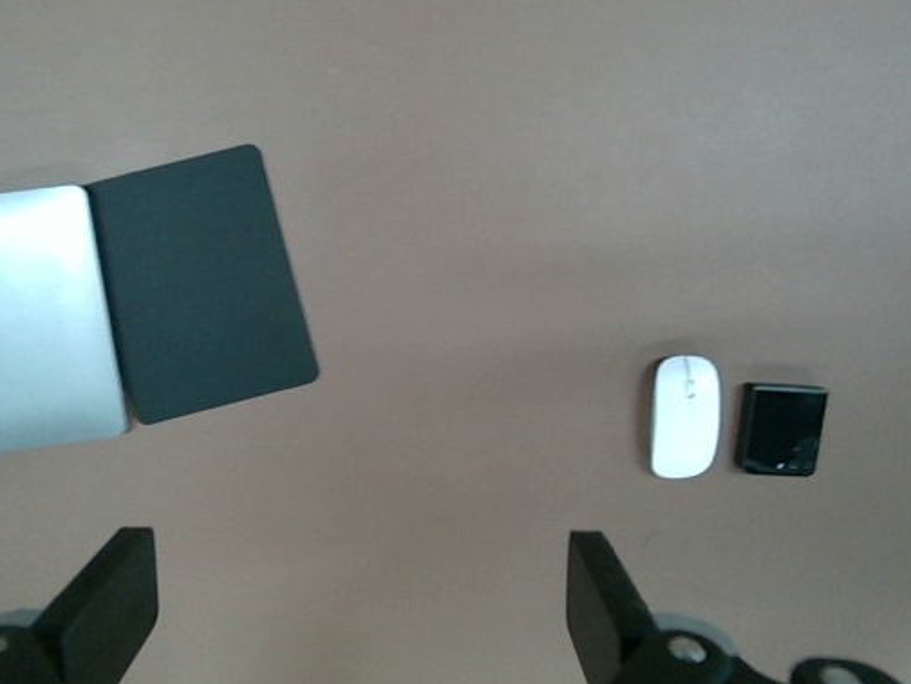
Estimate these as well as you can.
[request] Going by the picture, should the phone be shifted left or right to make it more off-centre?
A. left B. right
[reply] B. right
[request] If the image centre were the origin and the x-axis pointed right, would the phone's x value be negative or positive?
A. negative B. positive
[reply] B. positive
[request] Does a leftward nudge carry the mouse toward the centre or away from the centre of the image?
A. toward the centre B. away from the centre
[reply] A. toward the centre
